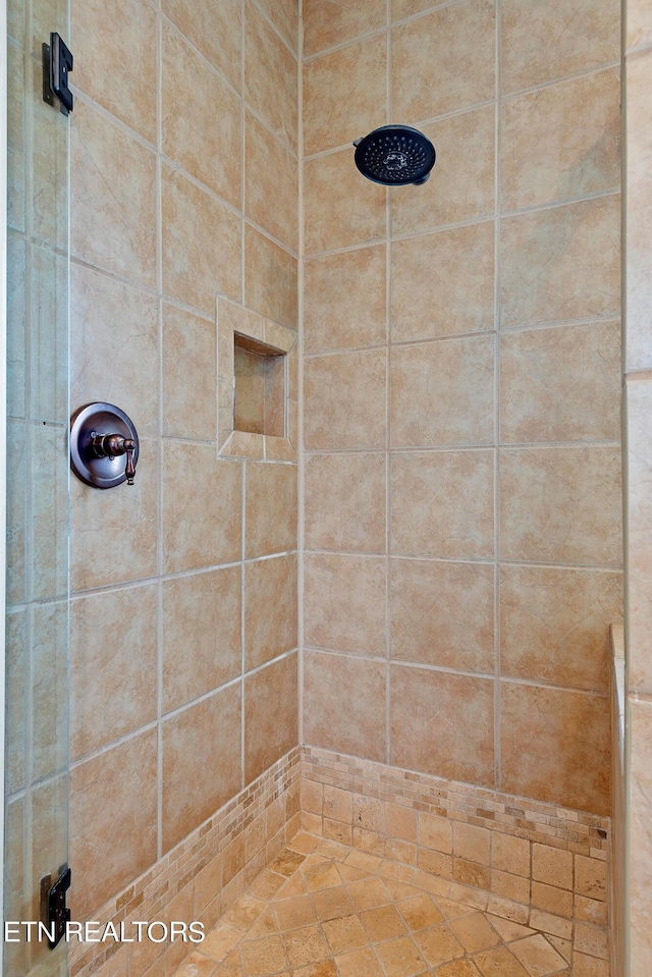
> The oil-rubbed bronze trim plate closer than 1.8 m to the lens? Answer yes or no.
yes
> Tell me how far into the scene the black door hinge at pixel x=57, y=73 sits, measured from the camera. Answer in meters. Just the number.
1.12
> Compared with the shower head at pixel x=395, y=156, is point x=365, y=743 closer to the camera? Answer yes or no.
no
> For the log: distance between the black door hinge at pixel x=57, y=73 and the oil-rubbed bronze trim plate at pixel x=103, y=445 in meters? Just the number.
0.65
> Depth of point x=198, y=564 from the viewer in meters? Just the number.
1.69
> Find the distance between point x=295, y=576 and the camera. Answer in meters. Just the number.
2.15
